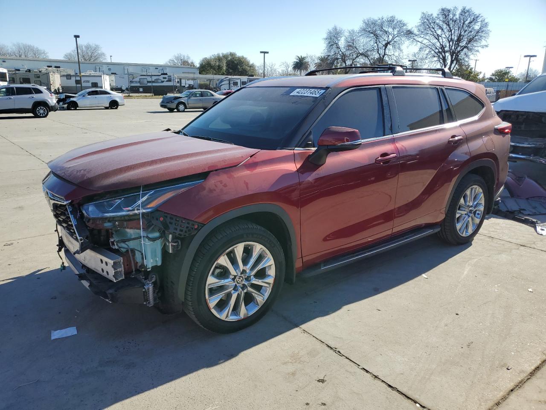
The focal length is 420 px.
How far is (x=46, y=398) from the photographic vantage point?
249cm

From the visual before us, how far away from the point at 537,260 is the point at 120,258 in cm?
431

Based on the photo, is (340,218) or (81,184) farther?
(340,218)

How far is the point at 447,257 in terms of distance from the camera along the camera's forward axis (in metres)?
4.63

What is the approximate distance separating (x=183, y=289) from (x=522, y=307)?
287 centimetres

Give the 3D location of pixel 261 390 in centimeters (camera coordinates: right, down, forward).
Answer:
(-7, 114, 259)

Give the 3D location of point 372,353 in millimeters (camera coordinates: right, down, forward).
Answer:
(698, 1039, 2957)

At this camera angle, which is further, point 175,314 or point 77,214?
point 175,314

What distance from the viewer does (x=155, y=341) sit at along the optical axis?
305 cm

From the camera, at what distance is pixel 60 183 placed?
9.55ft

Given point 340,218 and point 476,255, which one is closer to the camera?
point 340,218

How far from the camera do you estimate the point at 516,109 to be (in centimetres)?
755

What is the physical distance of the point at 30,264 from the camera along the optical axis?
4266 millimetres

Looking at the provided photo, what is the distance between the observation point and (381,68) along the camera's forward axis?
4.68 metres

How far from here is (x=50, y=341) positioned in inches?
119

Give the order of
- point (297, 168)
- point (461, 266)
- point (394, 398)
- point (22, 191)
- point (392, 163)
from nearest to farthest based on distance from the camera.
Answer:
point (394, 398) < point (297, 168) < point (392, 163) < point (461, 266) < point (22, 191)

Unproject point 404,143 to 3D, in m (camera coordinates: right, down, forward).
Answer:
(1.21, -0.56, 3.89)

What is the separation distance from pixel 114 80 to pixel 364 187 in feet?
214

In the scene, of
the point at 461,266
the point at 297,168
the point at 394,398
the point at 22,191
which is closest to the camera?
the point at 394,398

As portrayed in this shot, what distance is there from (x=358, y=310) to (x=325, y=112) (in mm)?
1660

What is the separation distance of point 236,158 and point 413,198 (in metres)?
1.94

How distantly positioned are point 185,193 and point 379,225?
191cm

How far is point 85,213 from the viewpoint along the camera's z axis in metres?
2.65
